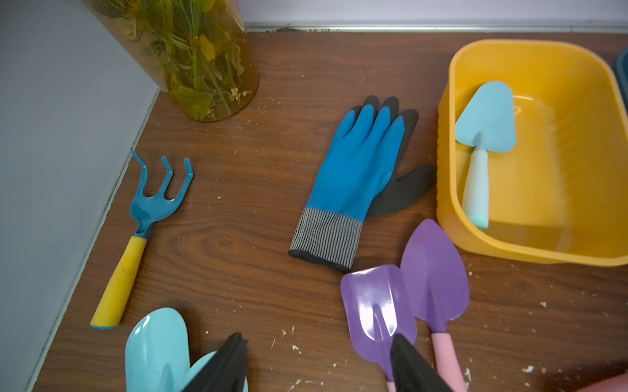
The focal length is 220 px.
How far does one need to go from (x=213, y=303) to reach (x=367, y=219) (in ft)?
0.690

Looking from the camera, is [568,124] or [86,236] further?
[86,236]

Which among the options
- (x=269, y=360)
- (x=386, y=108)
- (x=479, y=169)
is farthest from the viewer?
(x=386, y=108)

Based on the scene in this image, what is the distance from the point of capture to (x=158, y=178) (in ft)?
1.085

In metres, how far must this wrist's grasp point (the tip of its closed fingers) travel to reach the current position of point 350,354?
0.171

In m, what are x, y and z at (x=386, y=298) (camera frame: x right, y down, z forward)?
(0.075, 0.085, 0.229)

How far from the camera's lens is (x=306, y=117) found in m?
0.342

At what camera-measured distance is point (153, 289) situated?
0.277 meters

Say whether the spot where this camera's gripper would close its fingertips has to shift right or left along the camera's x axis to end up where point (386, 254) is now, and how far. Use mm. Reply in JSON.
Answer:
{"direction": "right", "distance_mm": 86}

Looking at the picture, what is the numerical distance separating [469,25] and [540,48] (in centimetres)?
16.5

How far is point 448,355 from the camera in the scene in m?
0.210

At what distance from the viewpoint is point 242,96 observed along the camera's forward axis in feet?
1.147

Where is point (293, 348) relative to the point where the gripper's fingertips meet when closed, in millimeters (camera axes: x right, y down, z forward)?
(-23, 91, 146)

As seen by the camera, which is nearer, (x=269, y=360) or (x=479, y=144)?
(x=269, y=360)

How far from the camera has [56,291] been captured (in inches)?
11.31

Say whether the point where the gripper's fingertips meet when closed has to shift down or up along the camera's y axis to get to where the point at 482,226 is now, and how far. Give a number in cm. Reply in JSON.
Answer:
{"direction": "up", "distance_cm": 3.5}

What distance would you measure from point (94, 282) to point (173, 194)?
5.63 inches

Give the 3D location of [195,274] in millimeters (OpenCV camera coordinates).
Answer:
(-150, 76, 278)

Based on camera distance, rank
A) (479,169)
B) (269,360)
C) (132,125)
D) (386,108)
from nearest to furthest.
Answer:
(269,360) → (479,169) → (386,108) → (132,125)

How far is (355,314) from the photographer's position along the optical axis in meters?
0.229

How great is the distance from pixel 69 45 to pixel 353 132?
40.2 centimetres

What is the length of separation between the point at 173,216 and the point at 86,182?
0.483 feet

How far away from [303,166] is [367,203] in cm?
10.8

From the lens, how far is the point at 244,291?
0.870 feet

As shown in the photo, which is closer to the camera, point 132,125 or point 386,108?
point 386,108

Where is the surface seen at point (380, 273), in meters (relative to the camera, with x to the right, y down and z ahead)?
(0.071, 0.063, 0.235)

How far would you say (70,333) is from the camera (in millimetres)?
271
